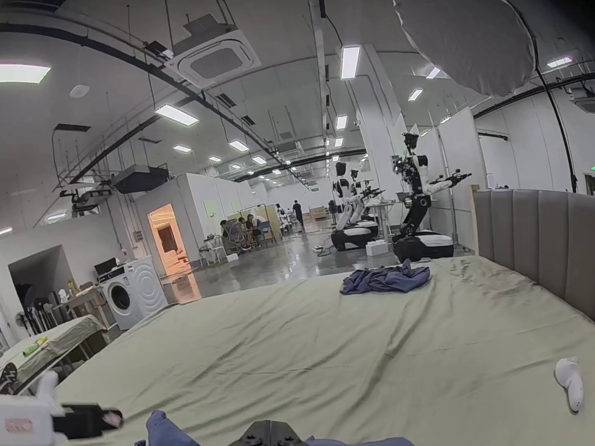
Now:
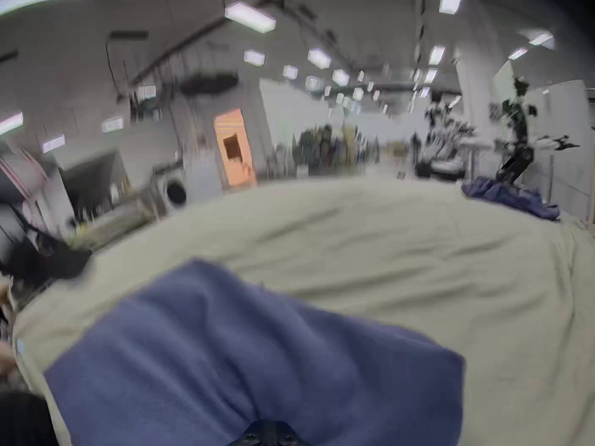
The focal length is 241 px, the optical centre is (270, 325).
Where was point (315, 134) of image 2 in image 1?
[240, 221]
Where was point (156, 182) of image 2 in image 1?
[101, 286]
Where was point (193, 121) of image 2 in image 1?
[129, 217]
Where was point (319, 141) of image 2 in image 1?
[244, 228]
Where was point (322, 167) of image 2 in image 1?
[249, 249]
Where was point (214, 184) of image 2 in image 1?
[153, 286]
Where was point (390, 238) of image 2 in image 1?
[258, 380]
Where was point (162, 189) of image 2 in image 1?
[107, 293]
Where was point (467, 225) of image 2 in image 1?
[314, 350]
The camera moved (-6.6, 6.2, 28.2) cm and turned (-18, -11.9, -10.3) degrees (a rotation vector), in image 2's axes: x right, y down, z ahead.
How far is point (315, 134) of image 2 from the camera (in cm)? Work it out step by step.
Same point in image 1: (240, 221)
Lens distortion: too large to triangulate
Depth by eye ≈ 510.5 cm
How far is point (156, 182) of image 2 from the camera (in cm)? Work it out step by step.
Same point in image 1: (101, 286)
Lens distortion: too large to triangulate
Depth by eye ≈ 249.0 cm
